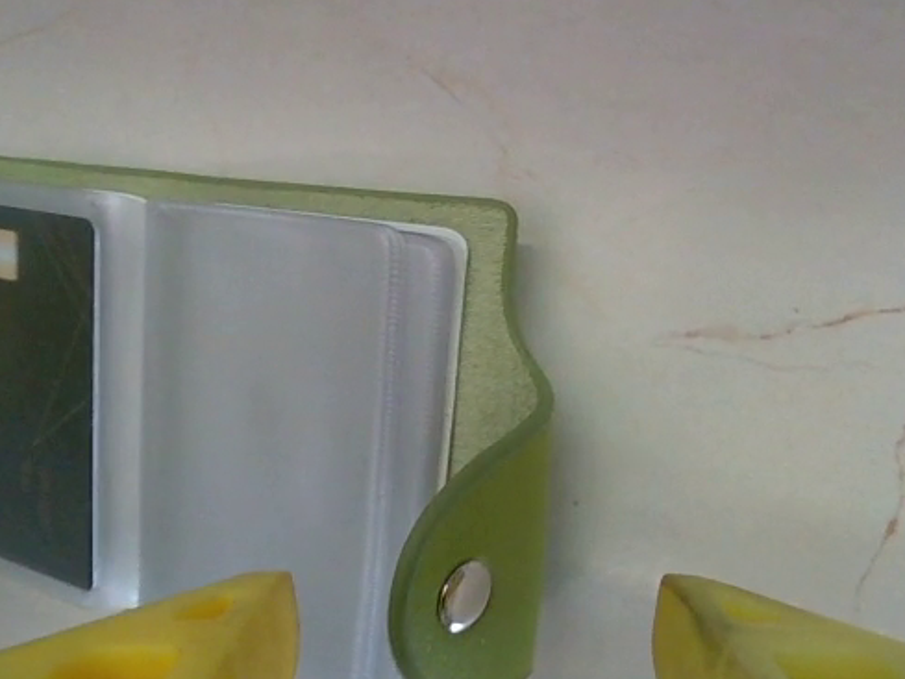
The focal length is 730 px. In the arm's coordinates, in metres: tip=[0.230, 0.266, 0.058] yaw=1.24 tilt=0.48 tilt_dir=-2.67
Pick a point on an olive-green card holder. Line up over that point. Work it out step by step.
Olive-green card holder: at (496, 461)
Going straight down, the gripper lands at: (533, 536)
Offset right in the image ≈ -0.005 m
Offset up in the image ≈ 0.013 m
Image right, in the arm's axes = (cos(yaw), sin(yaw)) = (cos(1.24), sin(1.24)) = (0.325, 0.946)
Image up, in the arm's axes = (-sin(yaw), cos(yaw)) = (-0.946, 0.325)
Move = offset right × image right + offset up × image up = -0.005 × (0.325, 0.946) + 0.013 × (-0.946, 0.325) = (-0.014, -0.001) m
Target = tip + move = (0.230, 0.266) + (-0.014, -0.001) = (0.216, 0.265) m
Length of the move = √((-0.014)² + (-0.001)²) = 0.014 m
Lined up to begin with (within 0.02 m)? 0.014 < 0.02, so yes
